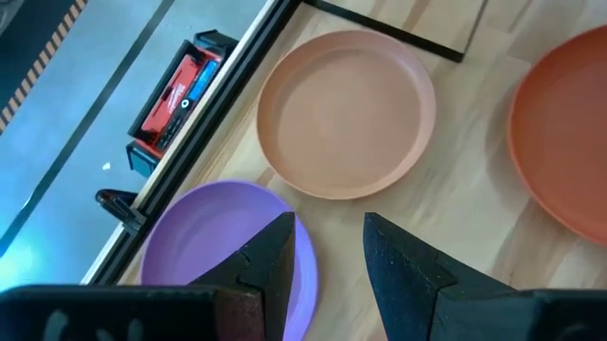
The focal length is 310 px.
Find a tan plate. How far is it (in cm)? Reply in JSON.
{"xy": [346, 115], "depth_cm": 33.7}
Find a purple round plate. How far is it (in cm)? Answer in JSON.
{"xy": [224, 211], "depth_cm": 33.9}
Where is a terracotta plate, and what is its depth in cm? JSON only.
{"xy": [557, 124], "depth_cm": 27.5}
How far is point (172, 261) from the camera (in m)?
0.35
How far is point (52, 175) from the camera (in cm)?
165.0
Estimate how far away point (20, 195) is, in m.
1.68
